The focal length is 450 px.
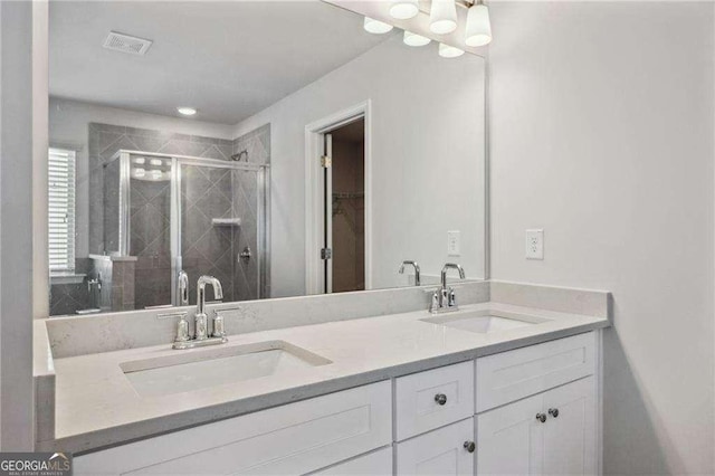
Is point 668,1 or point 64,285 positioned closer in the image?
point 64,285

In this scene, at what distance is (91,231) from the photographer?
45.9 inches

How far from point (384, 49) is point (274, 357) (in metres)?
1.22

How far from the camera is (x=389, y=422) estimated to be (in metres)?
1.03

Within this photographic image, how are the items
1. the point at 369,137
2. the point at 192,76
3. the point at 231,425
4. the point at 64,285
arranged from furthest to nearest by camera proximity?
the point at 369,137
the point at 192,76
the point at 64,285
the point at 231,425

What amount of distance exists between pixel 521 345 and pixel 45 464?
44.5 inches

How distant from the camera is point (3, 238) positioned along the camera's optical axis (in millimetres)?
552

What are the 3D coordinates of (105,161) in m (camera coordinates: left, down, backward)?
(0.67, -0.20, -1.20)

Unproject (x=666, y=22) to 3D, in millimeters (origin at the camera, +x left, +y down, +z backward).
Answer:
(-972, -677, -1411)

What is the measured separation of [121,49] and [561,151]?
1.50 m

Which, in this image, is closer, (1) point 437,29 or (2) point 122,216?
(2) point 122,216

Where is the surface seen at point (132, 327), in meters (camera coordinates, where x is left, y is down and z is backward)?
(0.60, 0.24, -1.19)

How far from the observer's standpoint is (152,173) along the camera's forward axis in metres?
1.27

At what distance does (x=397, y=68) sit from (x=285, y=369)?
1.24 meters

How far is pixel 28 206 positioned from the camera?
57 cm

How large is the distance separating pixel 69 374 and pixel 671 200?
5.61 ft

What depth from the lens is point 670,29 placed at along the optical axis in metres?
1.40

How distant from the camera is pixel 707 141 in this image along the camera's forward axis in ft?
4.33

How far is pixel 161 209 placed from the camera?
4.19ft

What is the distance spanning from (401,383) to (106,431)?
0.61 metres

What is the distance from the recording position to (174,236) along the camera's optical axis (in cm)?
130

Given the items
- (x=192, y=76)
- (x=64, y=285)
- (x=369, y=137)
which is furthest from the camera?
(x=369, y=137)
